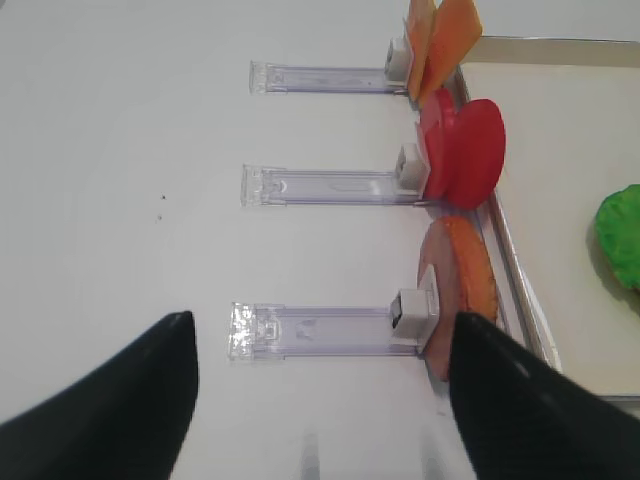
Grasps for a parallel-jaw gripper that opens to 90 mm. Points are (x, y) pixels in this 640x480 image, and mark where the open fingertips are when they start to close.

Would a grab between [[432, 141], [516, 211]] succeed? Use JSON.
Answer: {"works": false, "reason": "finger_hits_object"}

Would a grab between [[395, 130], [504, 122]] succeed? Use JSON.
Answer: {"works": true}

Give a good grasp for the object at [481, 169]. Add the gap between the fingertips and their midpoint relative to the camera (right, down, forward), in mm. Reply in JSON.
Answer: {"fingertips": [[411, 133], [506, 156]], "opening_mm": 71, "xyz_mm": [102, -54, 365]}

